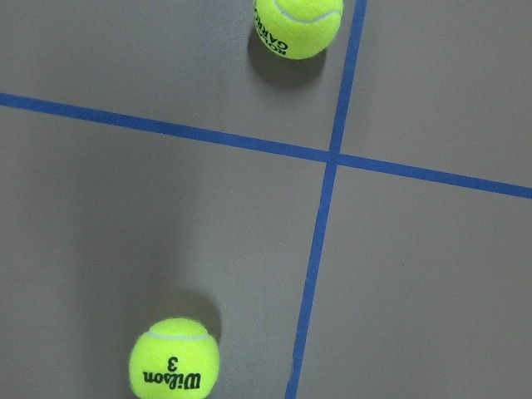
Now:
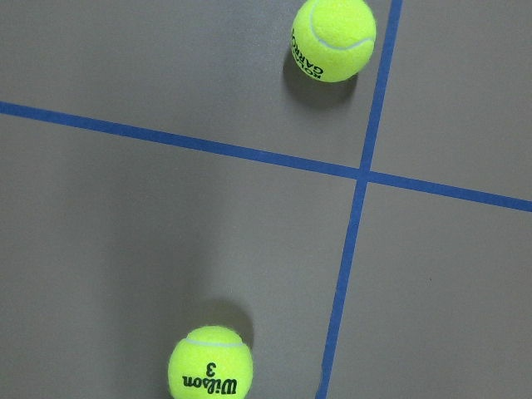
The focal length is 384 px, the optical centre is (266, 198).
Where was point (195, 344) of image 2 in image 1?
[157, 338]
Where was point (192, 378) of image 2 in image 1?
[153, 374]
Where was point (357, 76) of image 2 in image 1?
[324, 52]
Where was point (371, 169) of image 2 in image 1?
[341, 151]
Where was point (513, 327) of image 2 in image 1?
[485, 310]
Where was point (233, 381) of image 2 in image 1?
[197, 376]
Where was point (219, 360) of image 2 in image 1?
[181, 354]
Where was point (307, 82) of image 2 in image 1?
[272, 60]
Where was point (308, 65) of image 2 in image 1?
[272, 40]
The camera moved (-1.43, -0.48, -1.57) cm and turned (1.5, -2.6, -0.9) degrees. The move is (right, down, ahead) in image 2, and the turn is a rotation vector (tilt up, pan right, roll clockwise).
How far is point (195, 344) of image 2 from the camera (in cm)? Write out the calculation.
Match in image 1: (157, 338)
Lens distortion: small
Corrected for the turn = (157, 338) rotated by (-1.5, 2.6, 0.9) degrees = (172, 346)
Parallax in x = 172 - 195 = -23 px
Pixels from centre = 172 - 266 = -94 px
Depth = (focal length · move right - pixels from centre · move ahead) / parallax = (384 · (-1.43) - (-94) · (-1.57)) / (-23) = (-549.12 - 147.58) / (-23) = -696.7 / (-23) = 30.3 cm
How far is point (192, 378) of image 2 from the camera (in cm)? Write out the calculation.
Match in image 1: (153, 374)
Lens distortion: small
Corrected for the turn = (153, 374) rotated by (-1.5, 2.6, 0.9) degrees = (168, 382)
Parallax in x = 168 - 192 = -24 px
Pixels from centre = 168 - 266 = -98 px
Depth = (focal length · move right - pixels from centre · move ahead) / parallax = (384 · (-1.43) - (-98) · (-1.57)) / (-24) = (-549.12 - 153.86) / (-24) = -702.98 / (-24) = 29.3 cm
